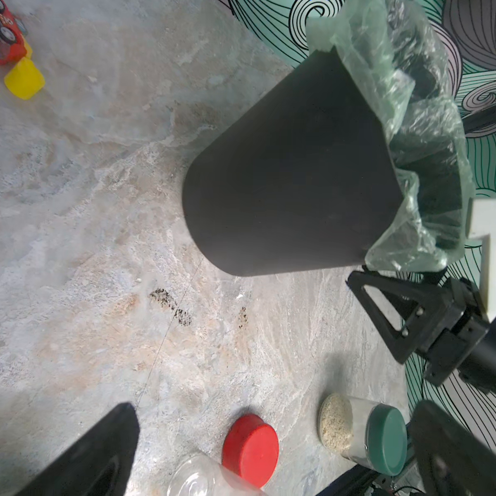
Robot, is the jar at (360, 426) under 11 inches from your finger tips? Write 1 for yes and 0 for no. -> 0
